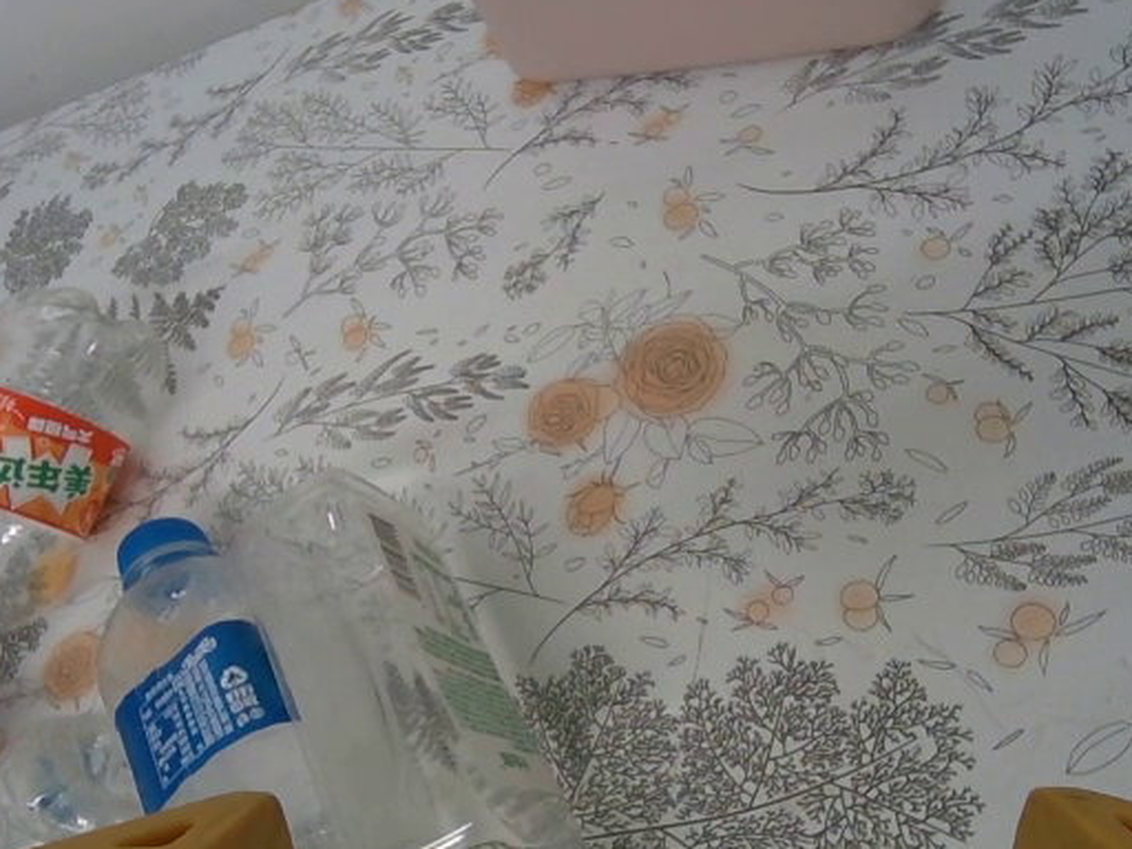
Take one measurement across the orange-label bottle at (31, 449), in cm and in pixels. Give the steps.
True size: about 4.2 cm
Edge pixels: (9, 511), (48, 403)
Size in pixels = sqrt((48 - 9)^2 + (511 - 403)^2) = 115 px
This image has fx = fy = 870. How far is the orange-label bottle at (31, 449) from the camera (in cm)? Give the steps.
Depth = focal length * true size / size in pixels = 870 * 4.2 / 115 = 31.8 cm
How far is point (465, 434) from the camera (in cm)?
31.9
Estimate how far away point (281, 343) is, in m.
0.36
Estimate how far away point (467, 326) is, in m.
0.34
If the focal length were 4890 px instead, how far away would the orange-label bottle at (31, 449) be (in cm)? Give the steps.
Depth = focal length * true size / size in pixels = 4890 * 4.2 / 115 = 178.6 cm
